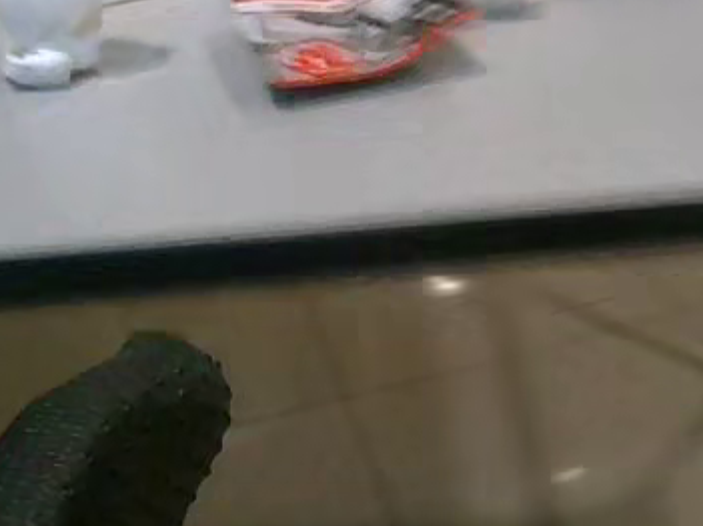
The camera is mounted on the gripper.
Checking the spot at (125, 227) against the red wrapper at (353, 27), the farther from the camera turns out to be the red wrapper at (353, 27).
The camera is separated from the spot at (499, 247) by 7.8 inches.
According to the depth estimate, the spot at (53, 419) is 3.0 inches from the camera.
